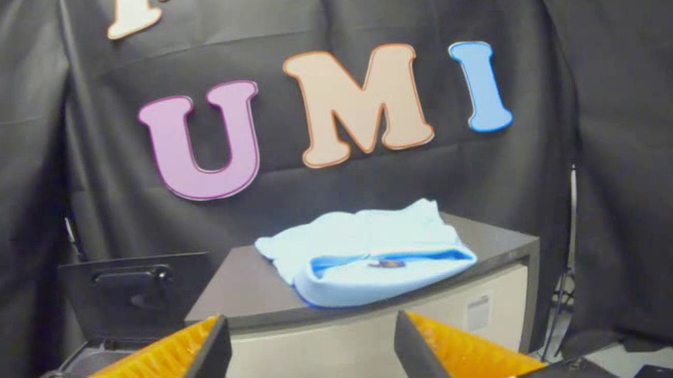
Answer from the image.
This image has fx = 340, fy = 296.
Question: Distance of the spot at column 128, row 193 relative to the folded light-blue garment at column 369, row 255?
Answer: around 68.6 centimetres

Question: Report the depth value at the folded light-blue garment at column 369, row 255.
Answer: around 34.2 centimetres

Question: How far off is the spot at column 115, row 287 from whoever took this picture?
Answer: around 52.2 centimetres

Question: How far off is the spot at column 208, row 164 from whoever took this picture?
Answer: around 75.0 centimetres

